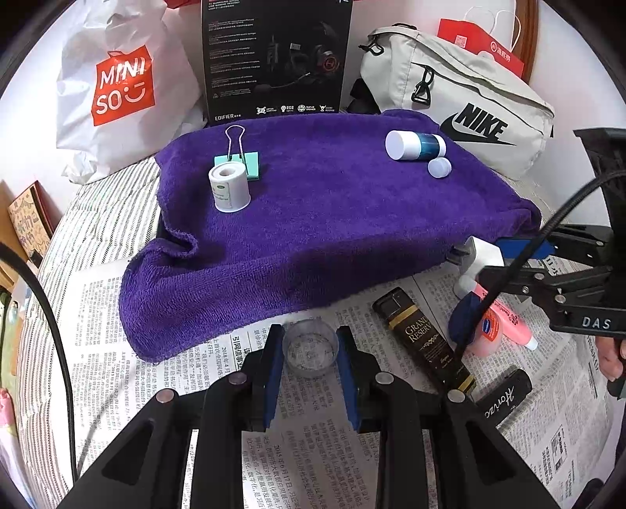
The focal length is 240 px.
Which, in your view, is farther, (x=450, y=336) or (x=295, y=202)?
(x=295, y=202)

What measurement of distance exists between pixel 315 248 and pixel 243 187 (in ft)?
0.296

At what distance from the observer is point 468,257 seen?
0.145 metres

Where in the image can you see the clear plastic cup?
[310, 349]

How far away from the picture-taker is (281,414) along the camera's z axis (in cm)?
10.1

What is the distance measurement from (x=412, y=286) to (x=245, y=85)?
0.338 meters

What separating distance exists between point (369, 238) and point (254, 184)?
12.6 cm

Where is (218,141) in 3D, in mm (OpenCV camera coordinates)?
(-96, -138, 215)

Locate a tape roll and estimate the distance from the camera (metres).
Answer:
[229, 188], 0.159 metres

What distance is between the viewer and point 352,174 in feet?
0.711

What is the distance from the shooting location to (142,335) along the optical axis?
99 mm

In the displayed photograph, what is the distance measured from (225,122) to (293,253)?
0.311m

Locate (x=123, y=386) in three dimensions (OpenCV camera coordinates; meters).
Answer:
(-0.108, 0.066, 0.096)

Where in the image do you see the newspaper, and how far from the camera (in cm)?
(146,385), 10.0 cm

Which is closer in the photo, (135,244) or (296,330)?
(296,330)

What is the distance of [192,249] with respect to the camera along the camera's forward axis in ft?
0.410

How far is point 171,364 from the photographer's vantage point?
0.111 metres

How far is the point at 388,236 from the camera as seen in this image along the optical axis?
122 mm

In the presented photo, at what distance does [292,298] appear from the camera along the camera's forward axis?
0.413 ft
